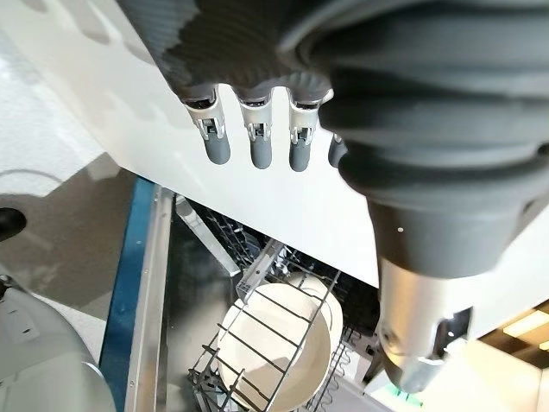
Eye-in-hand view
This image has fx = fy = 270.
Query: distance the surface at <491, 47> and the surface at <419, 235>
A) 3.7 centimeters
B) 0.6 centimeters
C) 1.1 centimeters
D) 2.0 centimeters
Result: A
Query: Range to the surface at <374, 229>?
A) 7.5 centimeters
B) 4.6 centimeters
Result: A
Query: Estimate the true distance between the surface at <374, 229> and the surface at <401, 347>.
A) 4.4 centimeters
B) 13.2 centimeters
C) 2.6 centimeters
D) 7.6 centimeters
Result: A
Query: Which one's nearer, the surface at <491, 47> or the surface at <401, 347>?
A) the surface at <491, 47>
B) the surface at <401, 347>
Result: A
Query: Distance from camera to the surface at <15, 13>: does it exceed 90 centimeters?
A) No
B) Yes
Result: A
Query: Compute the depth of the surface at <265, 334> in camera coordinates.
A) 49.5 centimeters
B) 69.8 centimeters
Result: A
Query: From the surface at <15, 13>, how far is the surface at <265, 334>?
A) 26.7 centimeters
B) 61.1 centimeters
C) 40.4 centimeters
Result: B
